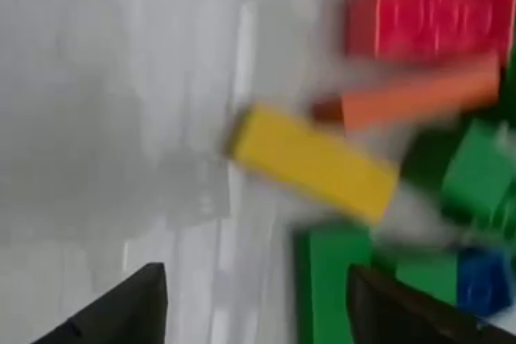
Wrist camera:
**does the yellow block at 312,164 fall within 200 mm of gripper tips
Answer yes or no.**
Yes.

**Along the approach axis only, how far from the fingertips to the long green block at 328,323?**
0.073 m.

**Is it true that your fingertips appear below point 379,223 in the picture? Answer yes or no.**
Yes.

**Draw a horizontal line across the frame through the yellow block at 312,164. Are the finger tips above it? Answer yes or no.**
No.

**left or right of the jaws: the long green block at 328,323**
Right.

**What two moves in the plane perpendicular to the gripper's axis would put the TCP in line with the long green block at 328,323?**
0.041 m to the right; 0.061 m down.

